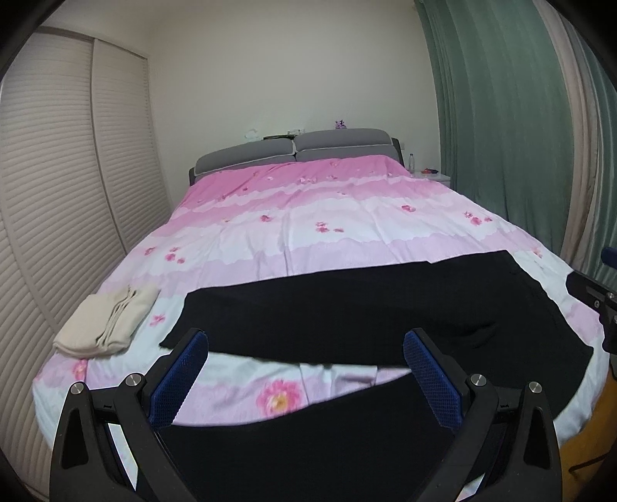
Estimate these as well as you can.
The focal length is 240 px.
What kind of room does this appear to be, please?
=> A bedroom
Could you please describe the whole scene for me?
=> A bed with a pink and white floral cover stands in a bedroom, with black clothing spread across it and a folded cream item near its left edge. Sliding slatted doors are on the left and green curtains hang on the right. Dark gripper fingers with blue pads reach in from the bottom of the view.
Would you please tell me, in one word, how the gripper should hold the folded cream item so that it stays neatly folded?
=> Gently
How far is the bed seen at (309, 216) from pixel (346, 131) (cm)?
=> 145 cm
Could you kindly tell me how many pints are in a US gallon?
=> Eight pints
